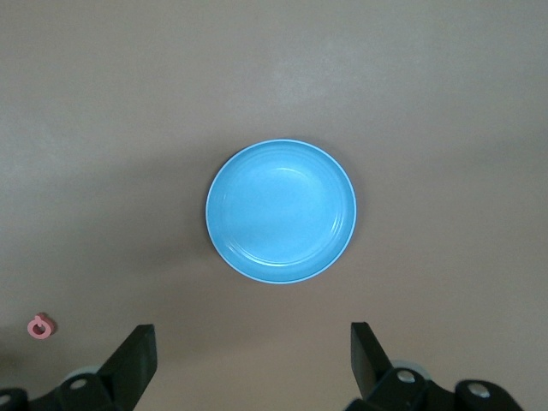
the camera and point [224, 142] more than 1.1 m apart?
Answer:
No.
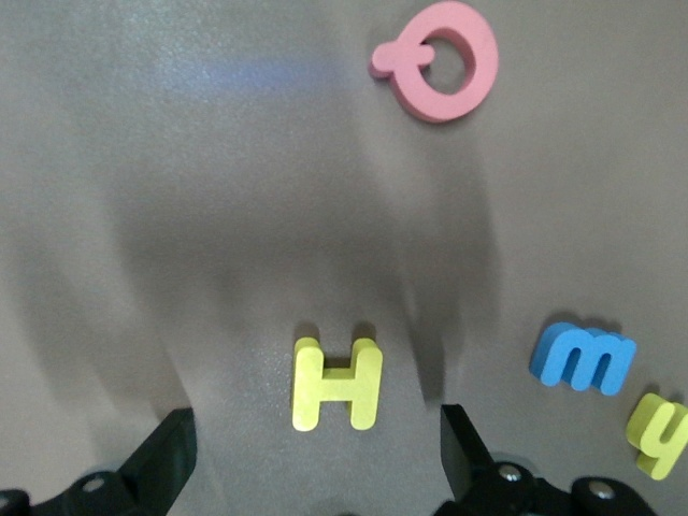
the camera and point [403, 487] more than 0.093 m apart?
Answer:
Yes.
